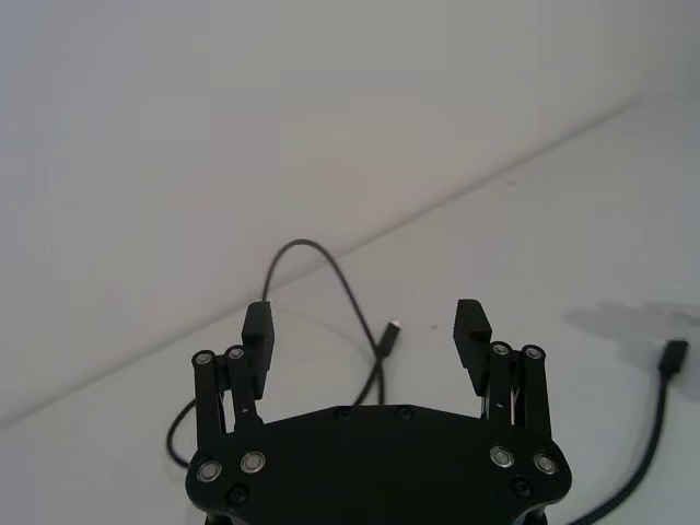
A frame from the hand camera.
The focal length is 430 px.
How much distance separates the camera from the surface at (57, 62)? Use centimeters.
Answer: 31.0
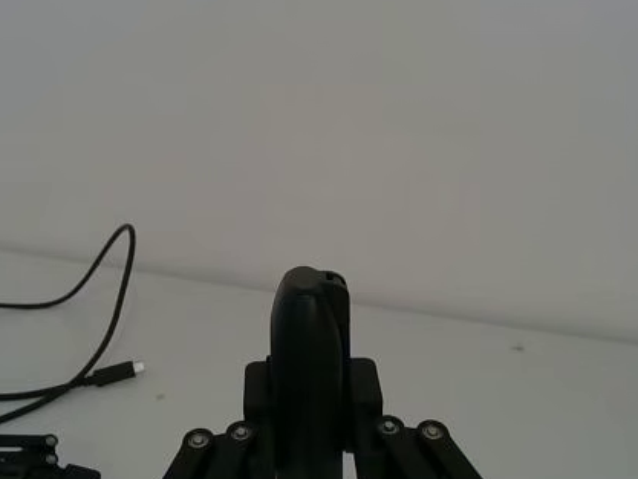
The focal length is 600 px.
How much distance separates the camera from the surface at (91, 158)? Use centimeters.
Answer: 54.8
